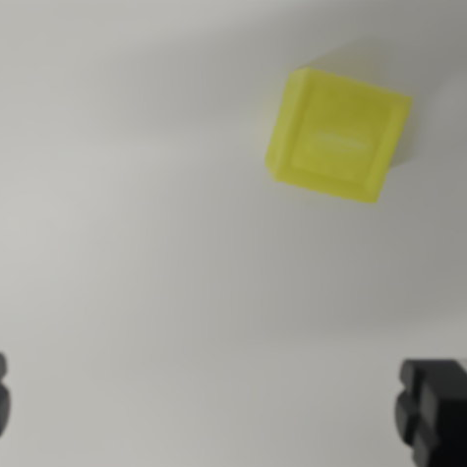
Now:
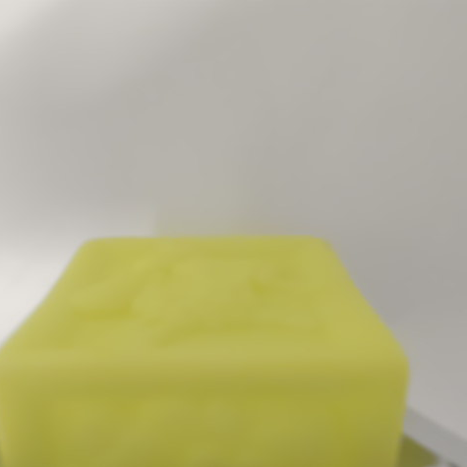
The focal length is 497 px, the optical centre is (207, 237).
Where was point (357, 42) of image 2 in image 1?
[414, 21]
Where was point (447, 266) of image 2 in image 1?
[426, 136]
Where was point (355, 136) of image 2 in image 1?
[403, 62]
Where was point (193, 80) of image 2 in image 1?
[343, 18]
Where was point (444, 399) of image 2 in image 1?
[408, 206]
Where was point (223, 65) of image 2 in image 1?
[357, 15]
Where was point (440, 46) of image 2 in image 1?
[447, 33]
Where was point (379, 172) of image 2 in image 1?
[409, 82]
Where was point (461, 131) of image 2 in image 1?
[447, 73]
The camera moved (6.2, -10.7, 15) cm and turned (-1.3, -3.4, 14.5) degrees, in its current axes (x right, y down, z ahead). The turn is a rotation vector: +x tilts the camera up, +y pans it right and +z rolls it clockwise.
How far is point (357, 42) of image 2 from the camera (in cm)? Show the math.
Match in image 1: (414, 21)
Lens distortion: small
Corrected for the turn = (414, 21) rotated by (1.3, 3.4, -14.5) degrees = (387, -48)
Disparity in y = -48 - 42 = -90 px
Pixels from centre = -48 - 237 = -285 px
Depth = (focal length · move down - pixels from centre · move ahead) / disparity = (497 · (-10.7) - (-285) · 15) / (-90) = (-5317.9 - (-4275)) / (-90) = -1042.9 / (-90) = 11.6 cm
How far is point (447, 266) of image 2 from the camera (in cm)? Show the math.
Match in image 1: (426, 136)
Lens distortion: small
Corrected for the turn = (426, 136) rotated by (1.3, 3.4, -14.5) degrees = (428, 64)
Disparity in y = 64 - 266 = -202 px
Pixels from centre = 64 - 237 = -173 px
Depth = (focal length · move down - pixels from centre · move ahead) / disparity = (497 · (-10.7) - (-173) · 15) / (-202) = (-5317.9 - (-2595)) / (-202) = -2722.9 / (-202) = 13.5 cm
